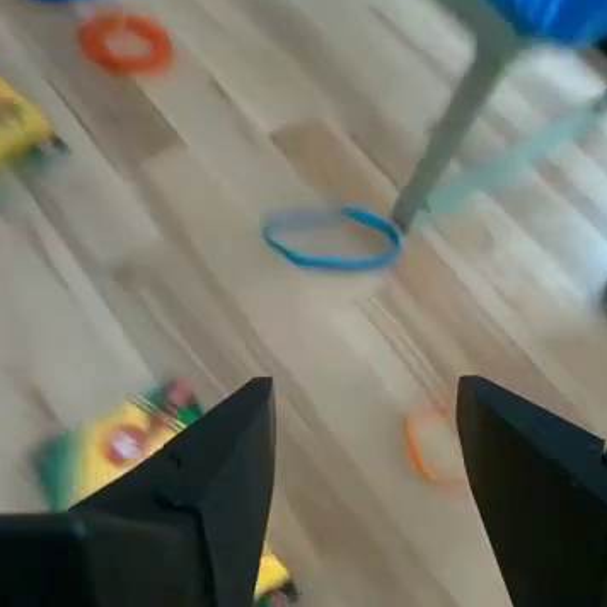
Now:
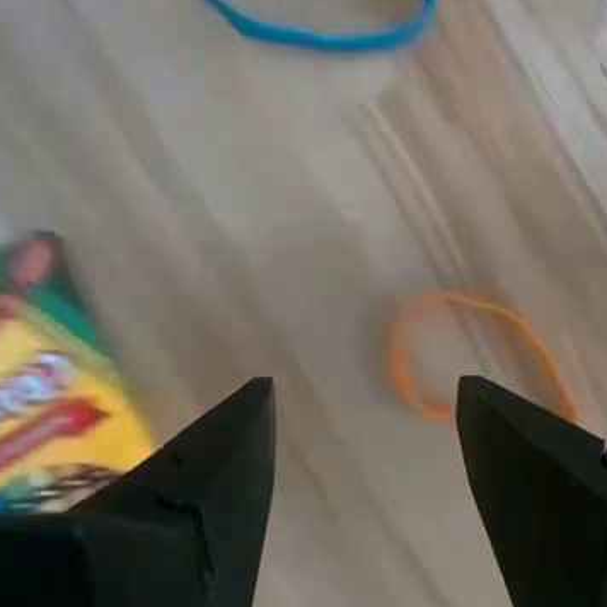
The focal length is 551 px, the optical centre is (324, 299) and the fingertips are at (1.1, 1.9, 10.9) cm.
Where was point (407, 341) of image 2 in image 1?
[417, 435]
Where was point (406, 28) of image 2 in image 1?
[385, 255]
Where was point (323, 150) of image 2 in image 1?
[346, 323]
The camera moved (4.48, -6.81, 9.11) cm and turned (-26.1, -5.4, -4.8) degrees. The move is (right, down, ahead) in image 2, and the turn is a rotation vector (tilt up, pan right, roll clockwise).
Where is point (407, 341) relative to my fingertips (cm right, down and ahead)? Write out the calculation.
Same point in image 1: (417, 435)
Lens distortion: small
Without the rotation = (417, 435) rotated by (26.1, 5.4, 4.8) degrees = (470, 190)
Parallax in y = 190 - 341 = -151 px
Pixels from centre = 190 - 299 = -109 px
Depth = (focal length * move down - pixels from centre * move ahead) / parallax = (551 * (-6.81) - (-109) * 9.11) / (-151) = (-3752.31 - (-992.99)) / (-151) = -2759.32 / (-151) = 18.3 cm
Right of the camera = (x - centre x) * depth / focal length = (407 - 324) * 18.3 / 551 = 2.8 cm
Down from the camera = (y - centre y) * depth / focal length = (341 - 299) * 18.3 / 551 = 1.4 cm
Offset = (right, down, depth) - fingertips = (2.8, 1.4, 18.3) - (1.1, 1.9, 10.9) = (1.7, -0.5, 7.4) cm
Between the fingers? no
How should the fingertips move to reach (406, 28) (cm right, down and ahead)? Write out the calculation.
Same point in image 1: (385, 255)
Lens distortion: small
Without the rotation = (385, 255) rotated by (26.1, 5.4, 4.8) degrees = (469, -22)
Parallax in x = 469 - 406 = 63 px
Pixels from centre = 469 - 324 = 145 px
Depth = (focal length * move right - pixels from centre * move ahead) / parallax = (551 * 4.48 - 145 * 9.11) / 63 = (2468.48 - 1320.95) / 63 = 1147.53 / 63 = 18.2 cm
Right of the camera = (x - centre x) * depth / focal length = (406 - 324) * 18.2 / 551 = 2.7 cm
Down from the camera = (y - centre y) * depth / focal length = (28 - 299) * 18.2 / 551 = -9.0 cm
Offset = (right, down, depth) - fingertips = (2.7, -9.0, 18.2) - (1.1, 1.9, 10.9) = (1.6, -10.9, 7.3) cm
Between the fingers? no
